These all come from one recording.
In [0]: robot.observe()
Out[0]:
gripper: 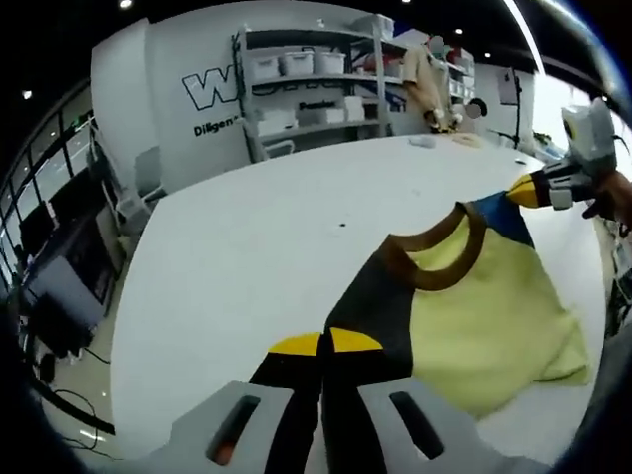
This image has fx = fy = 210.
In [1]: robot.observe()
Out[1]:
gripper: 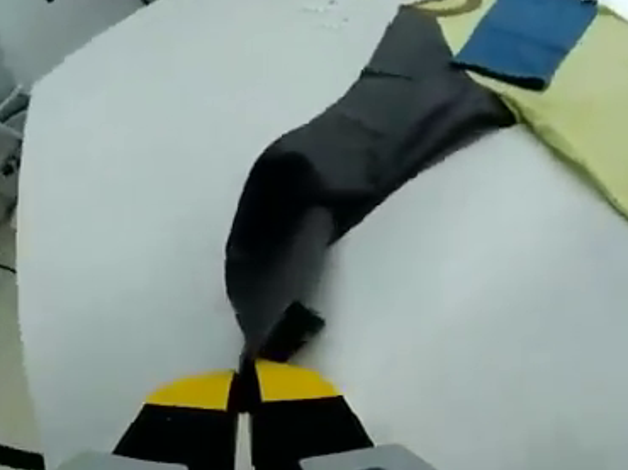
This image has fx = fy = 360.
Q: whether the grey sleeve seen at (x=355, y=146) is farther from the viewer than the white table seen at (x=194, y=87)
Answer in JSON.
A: {"value": false}
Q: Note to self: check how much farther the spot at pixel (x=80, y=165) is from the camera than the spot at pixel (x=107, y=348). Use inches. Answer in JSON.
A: {"value_in": 5}
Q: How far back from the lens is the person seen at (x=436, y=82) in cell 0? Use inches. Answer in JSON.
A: {"value_in": 40}
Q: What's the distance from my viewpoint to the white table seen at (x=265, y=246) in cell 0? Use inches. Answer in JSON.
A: {"value_in": 14}
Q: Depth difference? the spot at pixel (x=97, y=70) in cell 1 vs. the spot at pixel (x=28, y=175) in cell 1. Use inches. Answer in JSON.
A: {"value_in": 6}
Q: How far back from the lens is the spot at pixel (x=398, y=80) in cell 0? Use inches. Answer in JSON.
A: {"value_in": 78}
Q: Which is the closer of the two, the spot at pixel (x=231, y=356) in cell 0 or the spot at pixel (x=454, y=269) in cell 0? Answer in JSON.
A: {"value": "spot at pixel (x=454, y=269) in cell 0"}
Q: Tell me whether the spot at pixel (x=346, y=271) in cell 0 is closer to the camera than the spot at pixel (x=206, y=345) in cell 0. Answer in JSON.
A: {"value": false}
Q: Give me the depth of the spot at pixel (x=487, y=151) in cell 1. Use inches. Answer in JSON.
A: {"value_in": 9}
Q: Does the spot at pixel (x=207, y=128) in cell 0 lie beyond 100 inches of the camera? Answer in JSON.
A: {"value": false}
